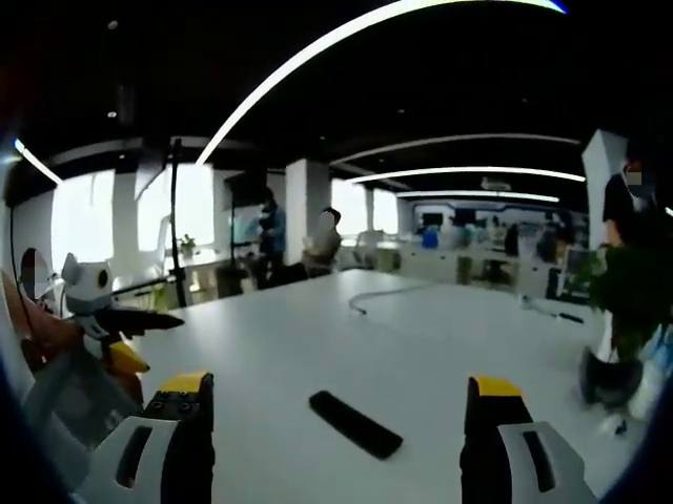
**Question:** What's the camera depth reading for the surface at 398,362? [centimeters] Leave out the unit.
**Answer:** 40.1

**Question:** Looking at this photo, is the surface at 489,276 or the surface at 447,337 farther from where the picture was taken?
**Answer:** surface at 489,276

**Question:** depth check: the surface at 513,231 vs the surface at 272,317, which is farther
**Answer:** surface at 513,231

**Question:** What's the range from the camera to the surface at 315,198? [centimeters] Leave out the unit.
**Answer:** 387.4

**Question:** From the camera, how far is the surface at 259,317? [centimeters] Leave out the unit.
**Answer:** 63.3

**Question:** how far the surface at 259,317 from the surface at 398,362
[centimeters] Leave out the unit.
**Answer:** 42.6

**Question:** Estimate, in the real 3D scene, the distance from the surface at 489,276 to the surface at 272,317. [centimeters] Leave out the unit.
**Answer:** 337.8

